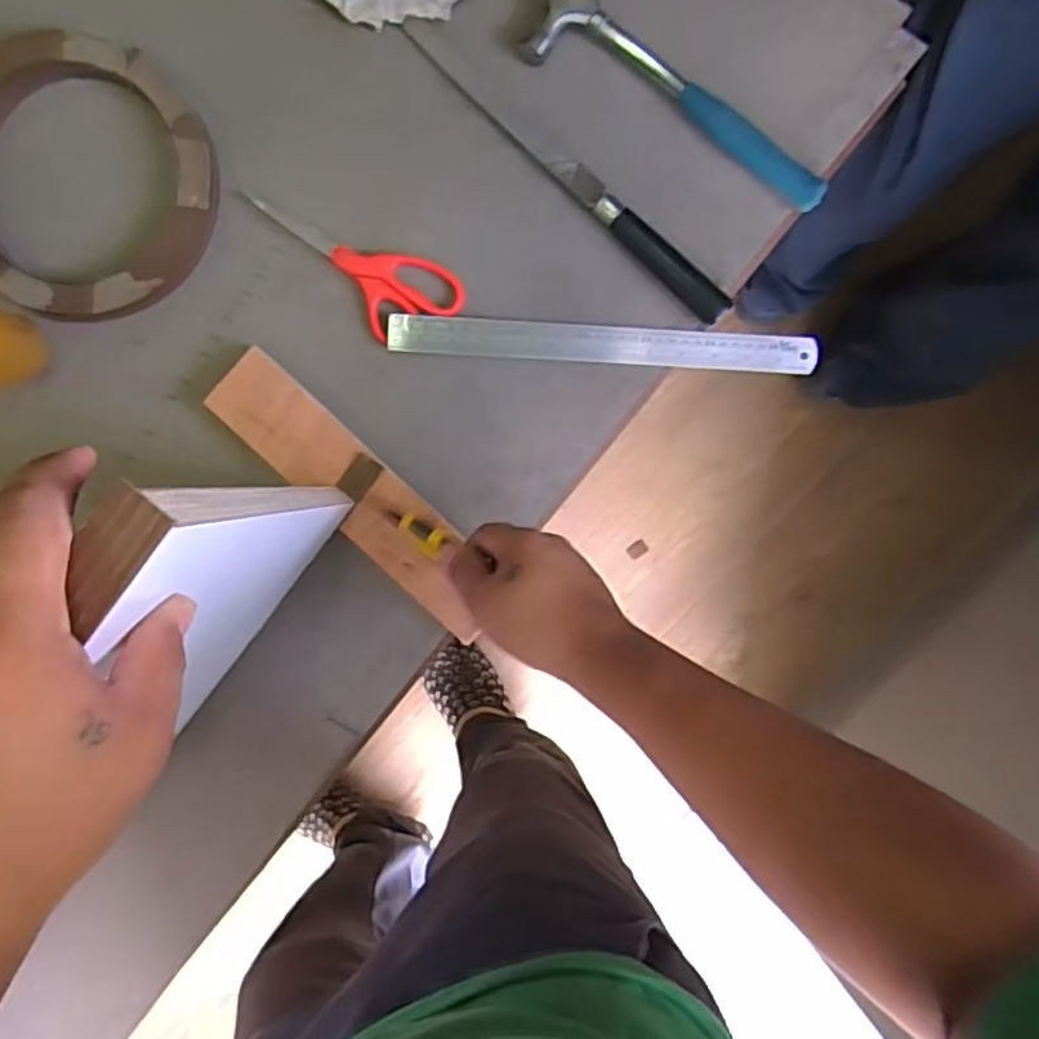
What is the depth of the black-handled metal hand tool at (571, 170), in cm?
55.0
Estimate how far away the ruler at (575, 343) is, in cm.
57.2
